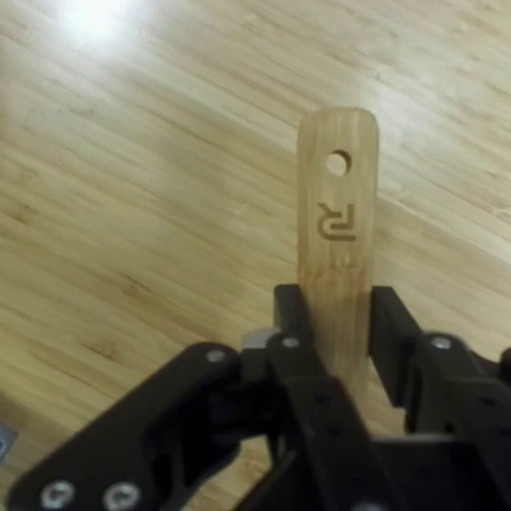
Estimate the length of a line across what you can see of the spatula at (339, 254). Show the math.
True size ≈ 2.3 cm
Edges: (297, 253), (372, 255)
Apparent size = √((372 - 297)² + (255 - 253)²) = 75 px
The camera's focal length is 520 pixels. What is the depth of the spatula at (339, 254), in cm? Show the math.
Distance = focal length × true size / apparent size = 520 × 2.3 / 75 = 15.9 cm
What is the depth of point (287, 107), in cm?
22.8
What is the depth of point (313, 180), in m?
0.16
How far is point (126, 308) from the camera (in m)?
0.24
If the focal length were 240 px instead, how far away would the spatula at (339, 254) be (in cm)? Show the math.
Distance = focal length × true size / apparent size = 240 × 2.3 / 75 = 7.4 cm
